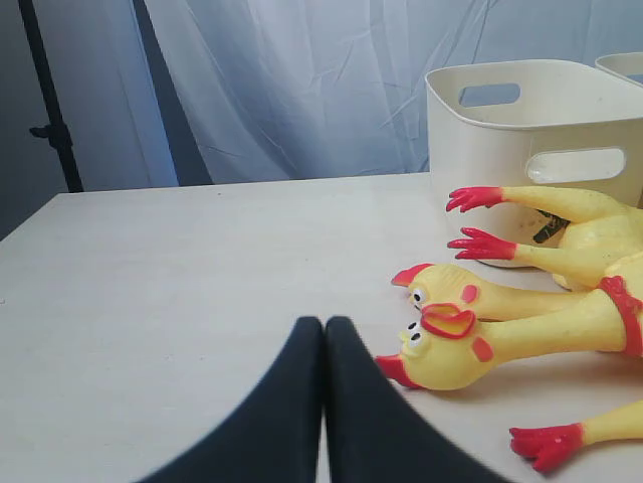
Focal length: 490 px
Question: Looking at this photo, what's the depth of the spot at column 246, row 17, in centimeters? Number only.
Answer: 80.4

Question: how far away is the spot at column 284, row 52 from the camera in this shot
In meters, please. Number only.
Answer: 0.814

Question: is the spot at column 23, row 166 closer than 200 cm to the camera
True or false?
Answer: true

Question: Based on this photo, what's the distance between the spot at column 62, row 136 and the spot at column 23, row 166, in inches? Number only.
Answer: 10.4

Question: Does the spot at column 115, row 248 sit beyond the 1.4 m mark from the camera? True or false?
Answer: false

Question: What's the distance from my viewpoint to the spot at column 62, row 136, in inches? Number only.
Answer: 31.5

